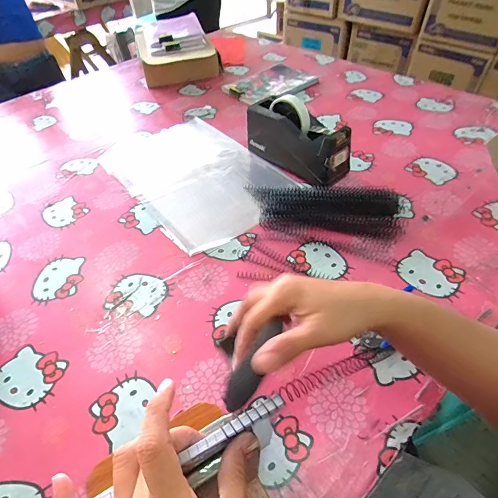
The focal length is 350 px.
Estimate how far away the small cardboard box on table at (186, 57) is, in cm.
103.5
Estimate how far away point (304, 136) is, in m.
0.607
